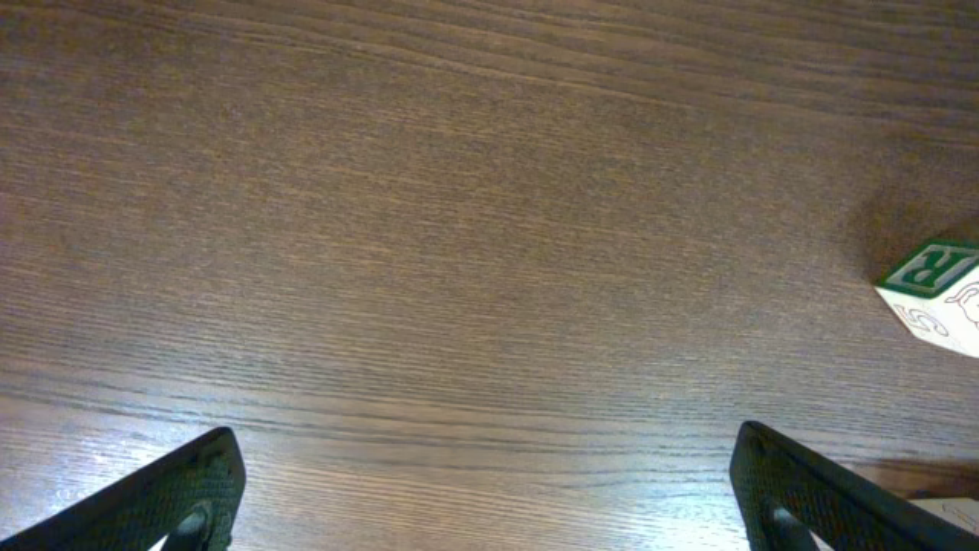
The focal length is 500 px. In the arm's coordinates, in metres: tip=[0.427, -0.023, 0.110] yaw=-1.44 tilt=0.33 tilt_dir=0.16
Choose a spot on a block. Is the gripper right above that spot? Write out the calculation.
Block: at (929, 288)
Going straight down, the gripper lands at: (491, 321)
Gap right in the image: about 0.166 m
Gap up in the image: about 0.020 m
Image right, in the arm's axes = (cos(yaw), sin(yaw)) = (cos(-1.44), sin(-1.44)) = (0.130, -0.991)
Image up, in the arm's axes = (-sin(yaw), cos(yaw)) = (0.991, 0.130)
Move = gap right * image right + gap up * image up = 0.166 * (0.130, -0.991) + 0.020 * (0.991, 0.130) = (0.041, -0.162) m
New position = tip + move = (0.427, -0.023) + (0.041, -0.162) = (0.468, -0.185) m
Length of the move = sqrt(0.041^2 + (-0.162)^2) = 0.167 m
Lined up (within 0.02 m)? 0.167 >= 0.02, so no
